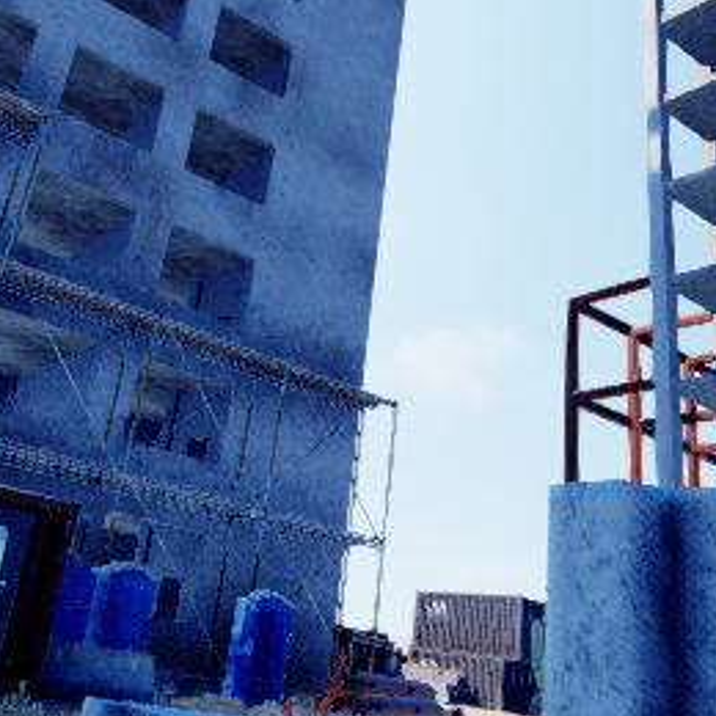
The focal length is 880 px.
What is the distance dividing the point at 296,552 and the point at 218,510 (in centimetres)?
273

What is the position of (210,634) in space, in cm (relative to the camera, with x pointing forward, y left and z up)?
(2310, 390, -686)

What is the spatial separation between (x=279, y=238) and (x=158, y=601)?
436 inches

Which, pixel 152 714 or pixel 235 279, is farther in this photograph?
pixel 235 279

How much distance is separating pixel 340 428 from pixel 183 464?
551 cm

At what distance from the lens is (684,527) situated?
1076mm

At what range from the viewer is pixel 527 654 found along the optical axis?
40396 millimetres

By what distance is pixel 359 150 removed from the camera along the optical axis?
29725 millimetres

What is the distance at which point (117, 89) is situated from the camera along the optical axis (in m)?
25.9

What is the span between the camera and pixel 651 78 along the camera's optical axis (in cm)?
3611

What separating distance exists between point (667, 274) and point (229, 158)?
54.1 feet

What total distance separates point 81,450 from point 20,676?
9798 mm

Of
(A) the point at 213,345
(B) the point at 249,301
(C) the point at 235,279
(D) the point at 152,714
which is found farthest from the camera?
(C) the point at 235,279

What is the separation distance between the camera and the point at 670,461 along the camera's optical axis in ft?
101

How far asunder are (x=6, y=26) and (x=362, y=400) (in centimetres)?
1500

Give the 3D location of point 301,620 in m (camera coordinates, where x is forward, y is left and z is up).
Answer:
(24.97, 1.71, -6.97)

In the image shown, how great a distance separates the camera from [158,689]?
66.0ft

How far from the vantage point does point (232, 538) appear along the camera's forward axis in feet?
78.7

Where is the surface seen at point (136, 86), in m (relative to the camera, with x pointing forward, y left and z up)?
(25.72, 6.89, 8.41)

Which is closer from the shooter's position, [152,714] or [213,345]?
[152,714]

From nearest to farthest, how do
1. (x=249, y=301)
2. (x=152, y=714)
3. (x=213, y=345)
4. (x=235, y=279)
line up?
1. (x=152, y=714)
2. (x=213, y=345)
3. (x=249, y=301)
4. (x=235, y=279)

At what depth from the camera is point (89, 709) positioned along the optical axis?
6.59ft
